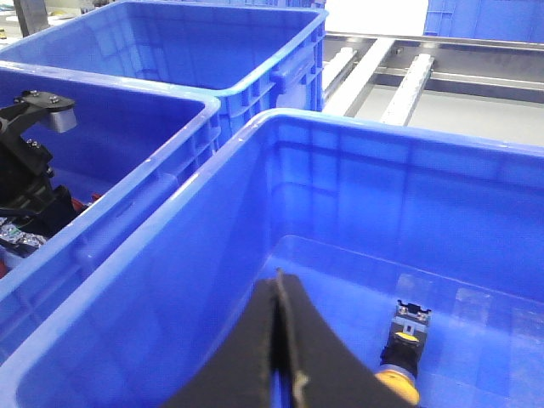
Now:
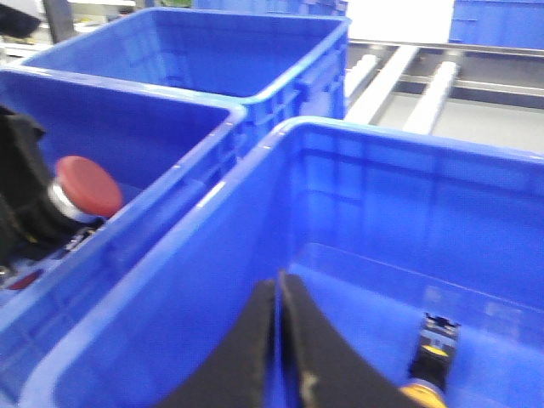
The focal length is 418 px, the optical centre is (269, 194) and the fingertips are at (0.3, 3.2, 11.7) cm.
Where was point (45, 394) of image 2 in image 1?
[8, 395]
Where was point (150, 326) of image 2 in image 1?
[122, 323]
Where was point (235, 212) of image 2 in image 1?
[209, 205]
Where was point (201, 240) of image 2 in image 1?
[173, 234]
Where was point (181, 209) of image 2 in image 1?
[153, 203]
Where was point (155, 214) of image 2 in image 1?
[126, 209]
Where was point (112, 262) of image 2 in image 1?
[81, 258]
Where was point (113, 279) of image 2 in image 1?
[82, 276]
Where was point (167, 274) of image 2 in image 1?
[138, 269]
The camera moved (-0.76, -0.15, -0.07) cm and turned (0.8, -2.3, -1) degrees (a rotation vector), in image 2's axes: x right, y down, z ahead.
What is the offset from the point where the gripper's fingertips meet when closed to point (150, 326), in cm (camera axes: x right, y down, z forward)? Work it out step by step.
Match in image 1: (122, 323)
Lens distortion: small
Without the rotation = (122, 323) rotated by (-0.8, 2.3, 1) degrees = (138, 325)
Shift in x = 138 - 150 = -12 px
Pixels from centre = 138 - 269 = -131 px
Depth = (focal length * move right - pixels from centre * move ahead) / shift = (418 * (-0.76) - (-131) * (-0.07)) / (-12) = (-317.68 - 9.17) / (-12) = -326.85 / (-12) = 27.2 cm
Right of the camera = (x - centre x) * depth / focal length = (150 - 269) * 27.2 / 418 = -7.7 cm
Down from the camera = (y - centre y) * depth / focal length = (326 - 194) * 27.2 / 418 = 8.6 cm
Offset = (right, down, depth) - fingertips = (-7.7, 8.6, 27.2) - (0.3, 3.2, 11.7) = (-8.0, 5.4, 15.5) cm
If I closed now, would that point be between the fingertips? no
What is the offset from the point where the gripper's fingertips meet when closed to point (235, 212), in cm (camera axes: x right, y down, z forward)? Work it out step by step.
Match in image 1: (209, 205)
Lens distortion: small
Without the rotation = (209, 205) rotated by (-0.8, 2.3, 1) degrees = (226, 210)
Shift in x = 226 - 235 = -9 px, too small to triangulate
Depth by eye ~ 33.3 cm
Right of the camera = (x - centre x) * depth / focal length = (235 - 269) * 33.3 / 418 = -2.7 cm
Down from the camera = (y - centre y) * depth / focal length = (212 - 194) * 33.3 / 418 = 1.4 cm
Offset = (right, down, depth) - fingertips = (-2.7, 1.4, 33.3) - (0.3, 3.2, 11.7) = (-3.0, -1.8, 21.6) cm
If I closed now, would that point be between the fingertips? no
